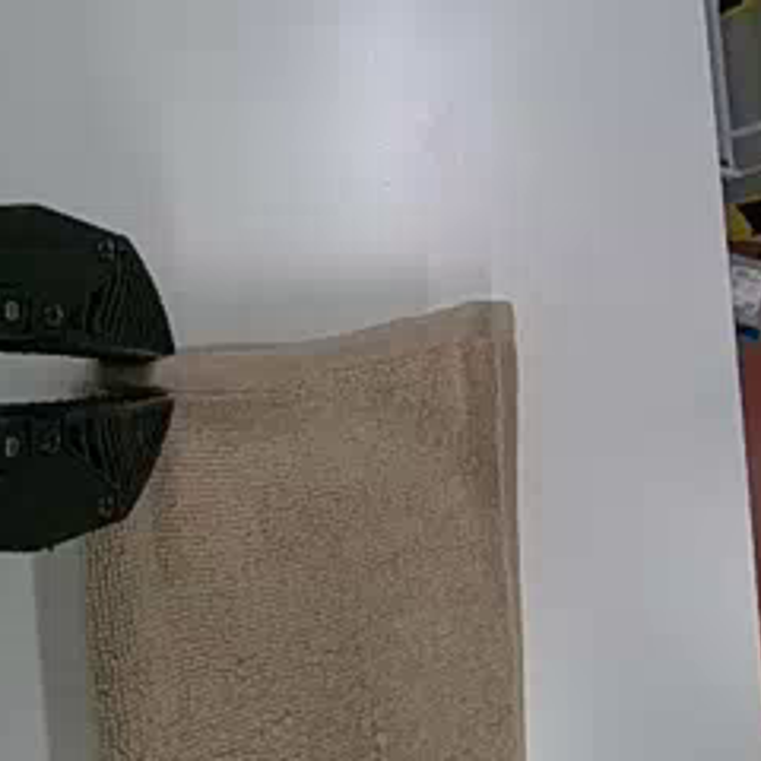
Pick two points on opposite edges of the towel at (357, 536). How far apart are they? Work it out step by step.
Actual size ~ 16.9 cm
Endpoints: (91, 543), (516, 532)
Size in pixels = sqrt((516 - 91)**2 + (543 - 532)**2) = 425 px
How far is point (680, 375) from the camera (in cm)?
41.0
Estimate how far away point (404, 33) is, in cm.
31.0
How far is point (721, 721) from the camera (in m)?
0.415
